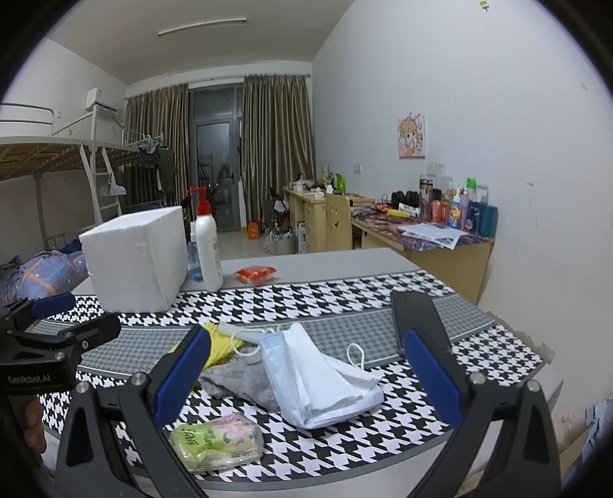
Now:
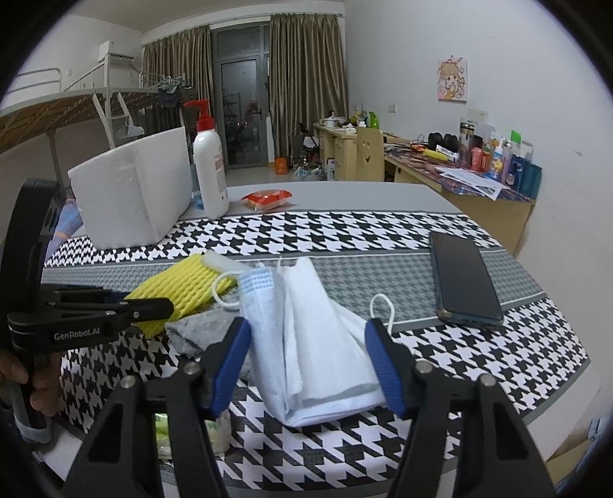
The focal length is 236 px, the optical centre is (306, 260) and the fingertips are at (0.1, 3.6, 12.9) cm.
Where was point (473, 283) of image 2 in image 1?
[426, 326]
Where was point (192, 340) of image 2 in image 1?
[224, 385]
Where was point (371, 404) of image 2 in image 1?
[357, 411]
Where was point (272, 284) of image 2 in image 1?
[282, 342]
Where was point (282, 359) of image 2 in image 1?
[296, 387]
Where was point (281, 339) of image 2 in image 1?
[292, 375]
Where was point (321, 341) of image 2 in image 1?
[316, 374]
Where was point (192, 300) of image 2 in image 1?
[214, 355]
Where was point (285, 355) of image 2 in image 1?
[296, 384]
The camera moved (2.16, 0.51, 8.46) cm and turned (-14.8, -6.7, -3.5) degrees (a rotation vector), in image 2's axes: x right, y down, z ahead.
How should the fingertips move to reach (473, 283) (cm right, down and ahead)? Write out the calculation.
In image 1: (426, 326)
Lens distortion: too large to triangulate
Estimated depth ≈ 20.6 cm
Right of the camera ≈ 17.9 cm
Down from the camera ≈ 2.4 cm
From the fingertips = (right, down, depth) - fingertips = (17.9, 2.4, 20.6) - (0.1, 3.6, 12.9) = (17.8, -1.2, 7.7) cm
Would closing now pinch that exact spot? no
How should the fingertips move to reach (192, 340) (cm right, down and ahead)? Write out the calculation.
In image 1: (224, 385)
Lens distortion: noticeable, but triangulation still works here
Without the rotation = (224, 385) rotated by (14.8, 6.7, 3.5) degrees = (255, 309)
Disparity in x = 255 - 192 = 63 px
Pixels from centre = 255 - 306 = -51 px
Depth = (focal length · move right - pixels from centre · move ahead) / disparity = (236 · 2.16 - (-51) · 8.46) / 63 = (509.76 - (-431.46)) / 63 = 941.22 / 63 = 14.9 cm
Right of the camera ≈ -8.2 cm
Down from the camera ≈ 5.7 cm
From the fingertips = (right, down, depth) - fingertips = (-8.2, 5.7, 14.9) - (0.1, 3.6, 12.9) = (-8.3, 2.1, 2.0) cm
Would closing now pinch that exact spot? no
